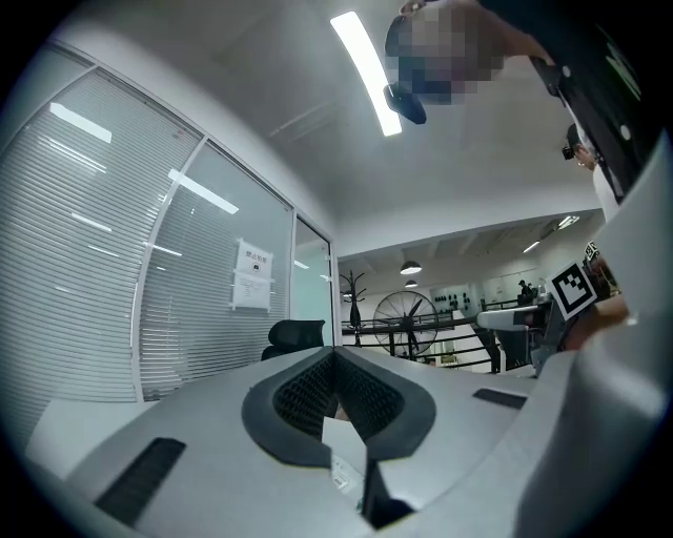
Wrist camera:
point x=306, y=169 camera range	204.6 centimeters.
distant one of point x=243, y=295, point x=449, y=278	Point x=449, y=278.
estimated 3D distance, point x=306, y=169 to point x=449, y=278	544.0 centimeters.
